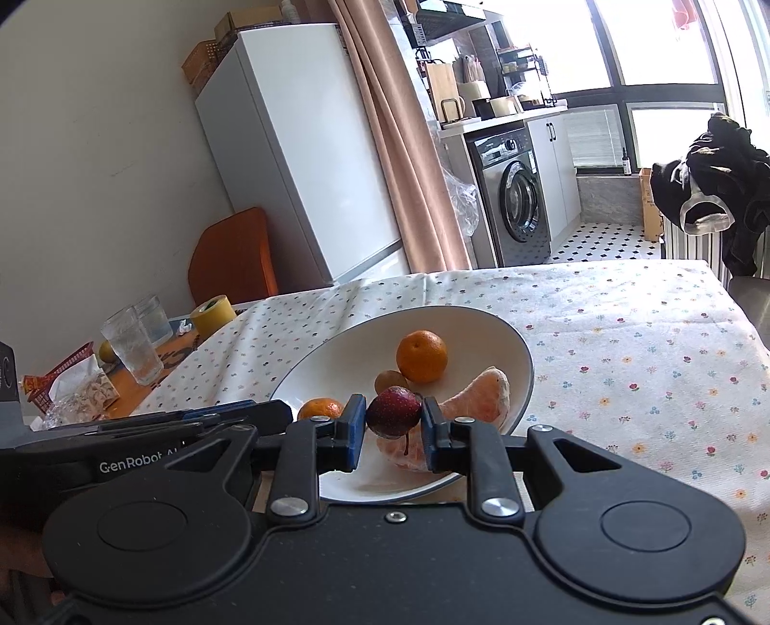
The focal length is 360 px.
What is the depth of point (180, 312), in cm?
124.8
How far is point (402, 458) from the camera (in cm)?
20.9
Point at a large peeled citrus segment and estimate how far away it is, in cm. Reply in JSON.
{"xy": [485, 400], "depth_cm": 20.3}
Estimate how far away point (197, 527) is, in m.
0.05
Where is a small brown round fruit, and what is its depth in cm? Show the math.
Location: (391, 376)
Endpoints: (374, 384), (404, 377)
Apparent size = √((404 − 374)² + (384 − 377)²) = 31 px
Actual size ≈ 2.6 cm
Distance from the camera = focal length × actual size ÷ apparent size = 360 × 2.6 ÷ 31 = 30.2 cm
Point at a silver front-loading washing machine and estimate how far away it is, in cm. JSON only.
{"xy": [501, 150], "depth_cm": 159.1}
